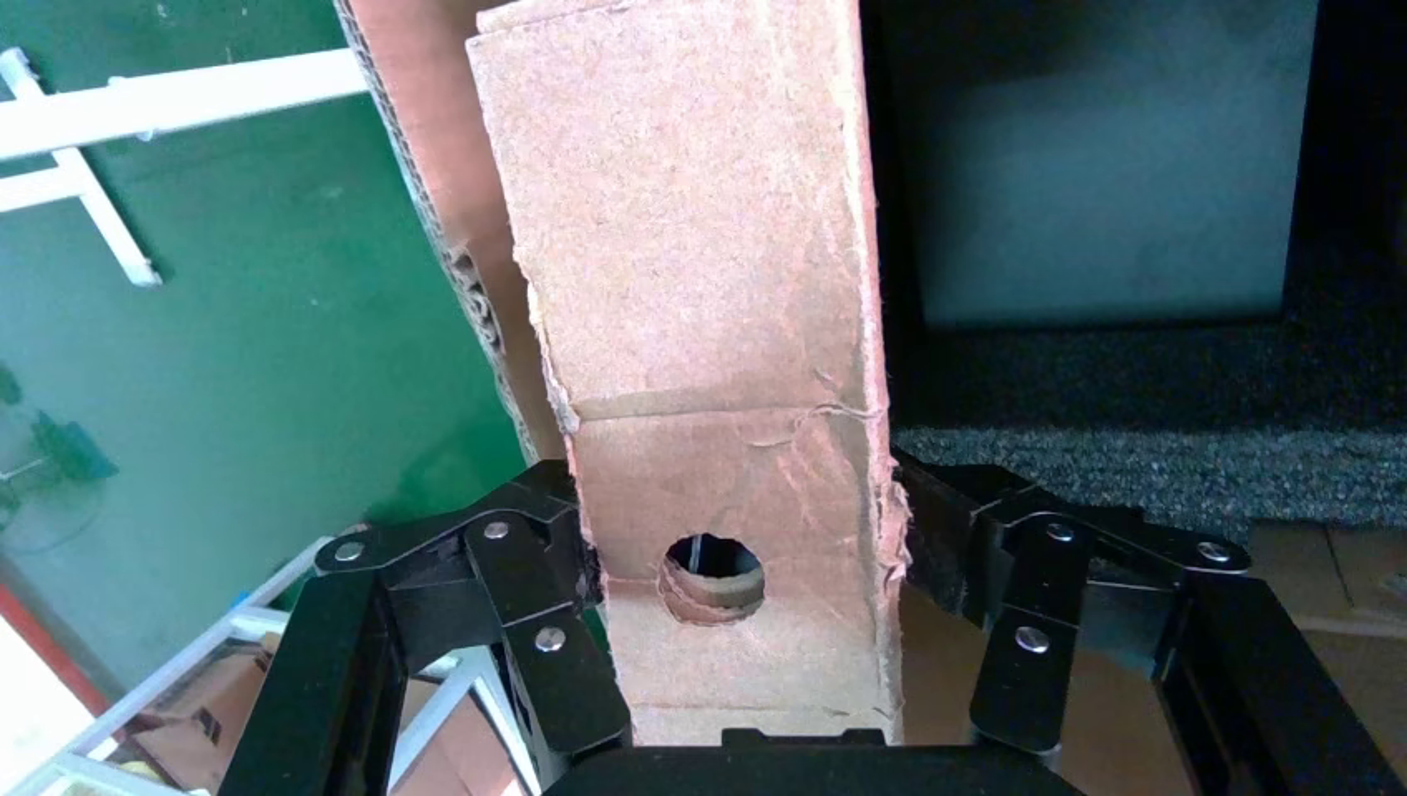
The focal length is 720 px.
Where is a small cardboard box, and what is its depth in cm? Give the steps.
Pixel: (696, 249)
Edge pixels: (548, 387), (883, 354)
Size in pixels = √((883 − 548)² + (387 − 354)²) = 337 px
True size ≈ 5.6 cm
Distance from the camera = focal length × true size ÷ size in pixels = 720 × 5.6 ÷ 337 = 12.0 cm
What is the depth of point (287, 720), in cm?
8.2
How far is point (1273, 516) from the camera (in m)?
0.262
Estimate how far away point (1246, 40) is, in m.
0.276
